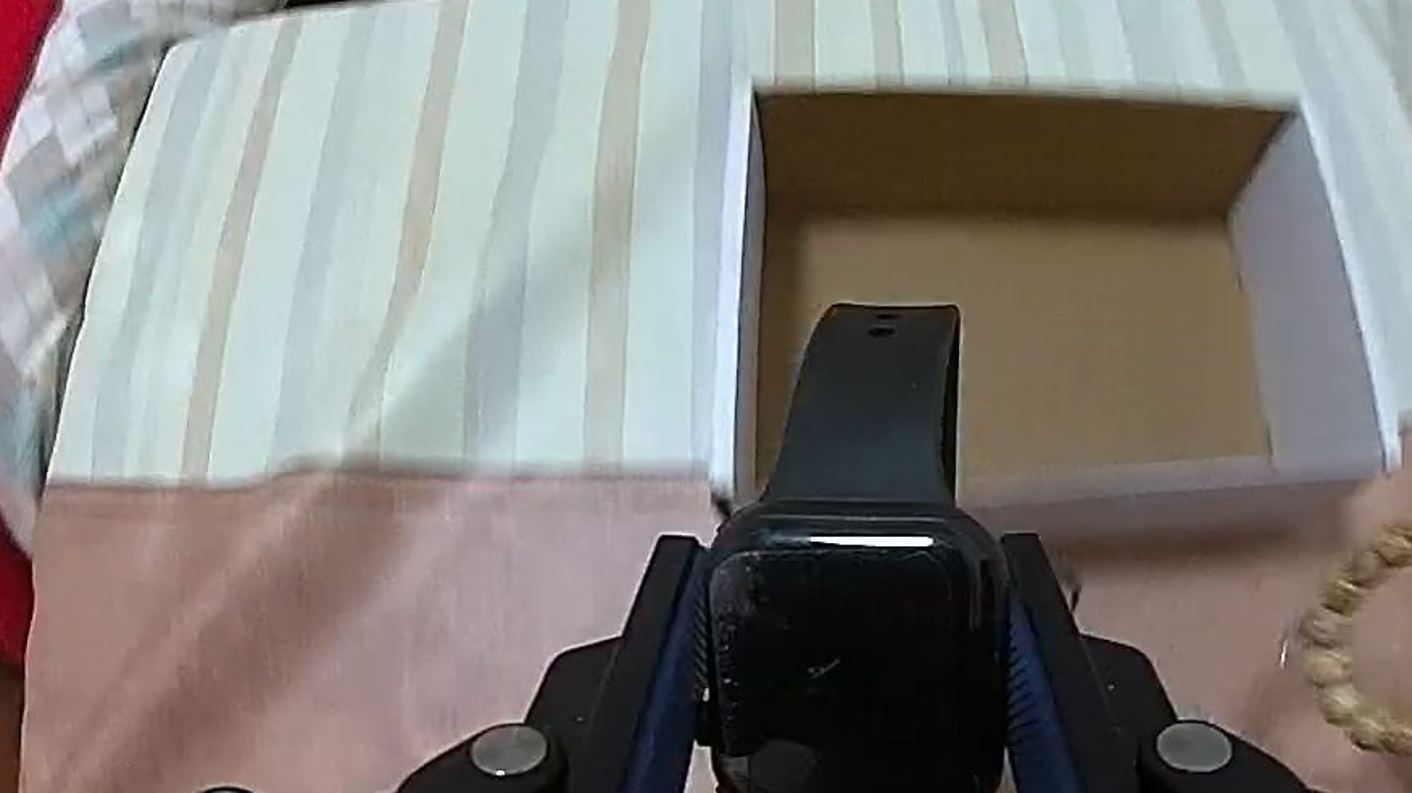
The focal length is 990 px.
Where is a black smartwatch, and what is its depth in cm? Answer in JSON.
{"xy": [847, 685], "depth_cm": 10.3}
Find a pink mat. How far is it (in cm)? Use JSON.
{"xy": [355, 629], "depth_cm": 27.3}
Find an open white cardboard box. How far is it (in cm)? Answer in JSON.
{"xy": [1008, 484], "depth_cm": 23.3}
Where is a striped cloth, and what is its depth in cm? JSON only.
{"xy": [419, 210], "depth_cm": 34.2}
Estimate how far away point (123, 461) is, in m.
0.29
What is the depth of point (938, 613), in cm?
10.1
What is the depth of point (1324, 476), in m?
0.24
